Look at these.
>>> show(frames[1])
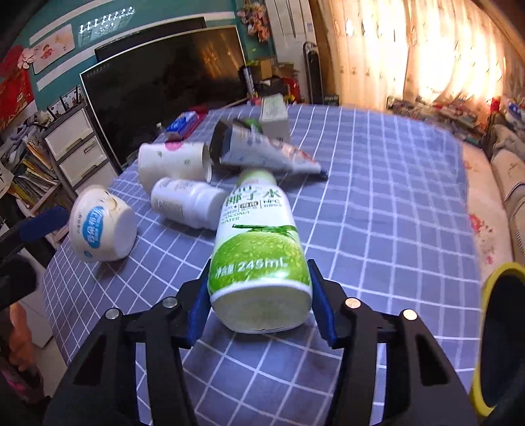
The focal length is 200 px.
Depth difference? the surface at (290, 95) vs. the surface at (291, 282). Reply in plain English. From the camera, the surface at (290, 95) is more distant than the surface at (291, 282) by 185 centimeters.
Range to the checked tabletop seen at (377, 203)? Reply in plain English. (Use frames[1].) Along the camera's viewing axis, the checked tabletop seen at (377, 203) is 18 centimeters out.
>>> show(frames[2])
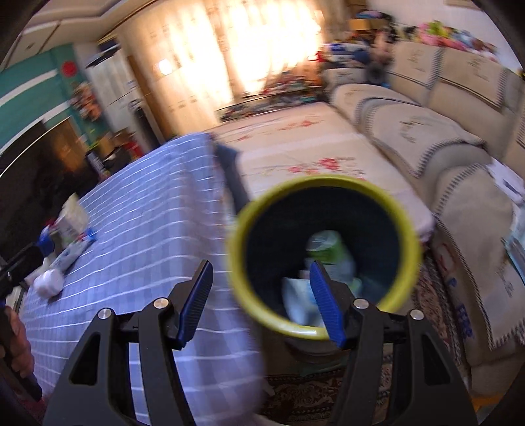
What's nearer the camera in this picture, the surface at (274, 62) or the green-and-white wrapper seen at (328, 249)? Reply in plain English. Of the two, the surface at (274, 62) and the green-and-white wrapper seen at (328, 249), the one nearest the camera is the green-and-white wrapper seen at (328, 249).
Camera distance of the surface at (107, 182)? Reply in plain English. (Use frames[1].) The surface at (107, 182) appears at a camera distance of 105 centimeters.
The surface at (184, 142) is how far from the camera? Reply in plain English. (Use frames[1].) The estimated depth of the surface at (184, 142) from the camera is 40 centimeters.
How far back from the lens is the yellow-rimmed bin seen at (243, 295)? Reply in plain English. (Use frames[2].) The distance from the camera to the yellow-rimmed bin seen at (243, 295) is 20 centimeters.
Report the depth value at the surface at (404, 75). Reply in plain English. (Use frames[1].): The surface at (404, 75) is at a depth of 148 centimeters.
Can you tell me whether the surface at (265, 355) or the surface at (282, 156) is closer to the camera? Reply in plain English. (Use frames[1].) Comparing how far the surface at (265, 355) and the surface at (282, 156) are from the camera, the nearer is the surface at (265, 355).
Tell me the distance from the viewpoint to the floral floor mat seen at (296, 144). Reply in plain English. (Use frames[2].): The z-distance from the camera to the floral floor mat seen at (296, 144) is 139 centimeters.
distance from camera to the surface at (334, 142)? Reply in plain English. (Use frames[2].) The surface at (334, 142) appears at a camera distance of 129 centimeters.
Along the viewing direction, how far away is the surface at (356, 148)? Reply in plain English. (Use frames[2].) The camera's distance to the surface at (356, 148) comes out to 117 centimeters.
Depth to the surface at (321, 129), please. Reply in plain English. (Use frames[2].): The distance between the lens and the surface at (321, 129) is 148 centimeters.
